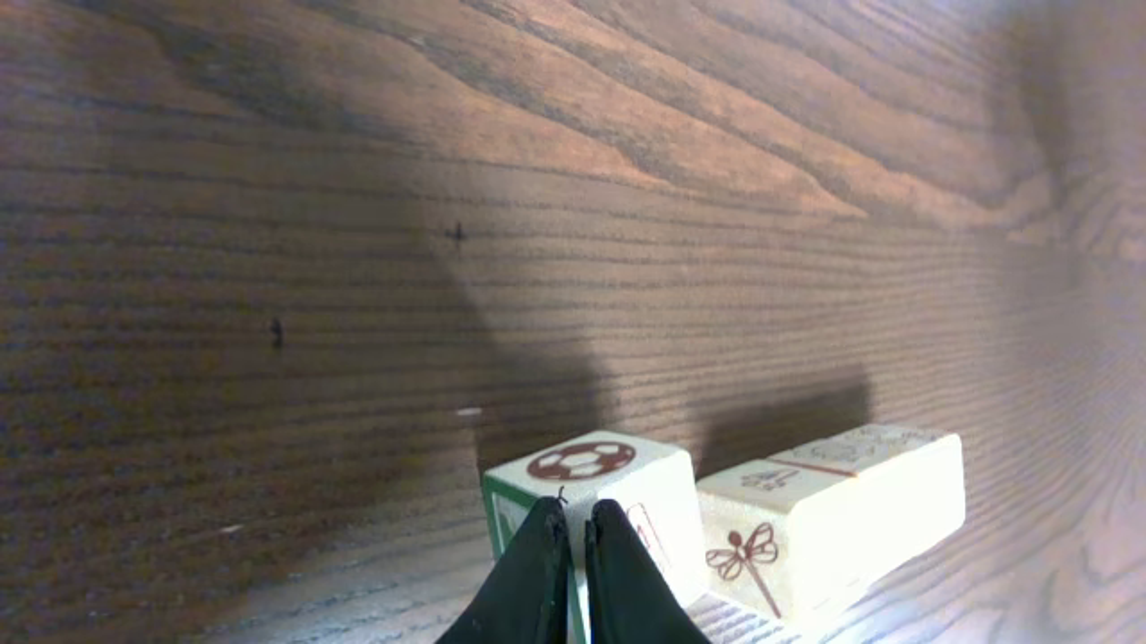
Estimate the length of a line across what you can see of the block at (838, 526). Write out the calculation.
Physical size ≈ 4.4 cm
Edges: (812, 442), (860, 596)
Size in pixels = √((860 − 812)² + (596 − 442)²) = 161 px
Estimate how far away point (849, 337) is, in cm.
20.3
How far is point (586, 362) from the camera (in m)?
0.134
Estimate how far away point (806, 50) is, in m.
0.194
